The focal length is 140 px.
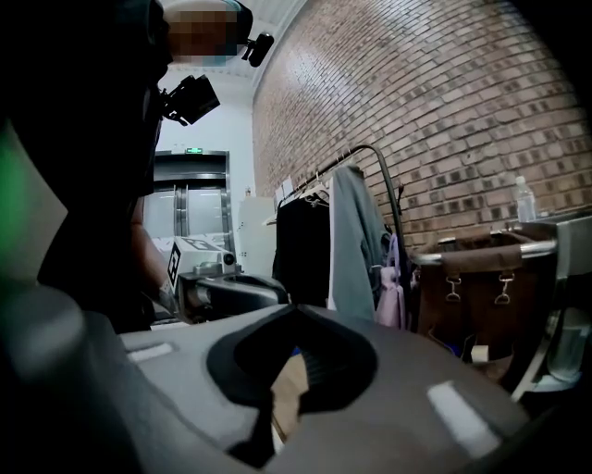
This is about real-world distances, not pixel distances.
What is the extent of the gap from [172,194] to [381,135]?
305.1 centimetres

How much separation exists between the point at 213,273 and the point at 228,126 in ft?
11.748

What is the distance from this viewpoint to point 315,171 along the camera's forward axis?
1.129 metres

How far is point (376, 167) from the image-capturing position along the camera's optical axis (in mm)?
691

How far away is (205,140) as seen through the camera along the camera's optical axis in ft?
7.016

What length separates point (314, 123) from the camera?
3.426ft

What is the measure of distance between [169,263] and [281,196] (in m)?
1.627

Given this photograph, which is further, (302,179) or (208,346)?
(302,179)

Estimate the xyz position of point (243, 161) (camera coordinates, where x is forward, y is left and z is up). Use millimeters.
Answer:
(2518, 1110, 1537)

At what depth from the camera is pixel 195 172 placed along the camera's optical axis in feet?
6.996

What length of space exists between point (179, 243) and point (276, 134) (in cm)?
208.5

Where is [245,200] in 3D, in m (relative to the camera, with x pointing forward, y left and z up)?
(1.732, 0.694, 0.486)

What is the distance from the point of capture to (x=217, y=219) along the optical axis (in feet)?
7.790

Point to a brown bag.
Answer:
[490,277]

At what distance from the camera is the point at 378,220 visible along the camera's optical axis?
65.6cm

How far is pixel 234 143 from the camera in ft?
7.981

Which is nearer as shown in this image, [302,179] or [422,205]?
[422,205]

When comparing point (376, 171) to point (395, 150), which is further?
point (376, 171)
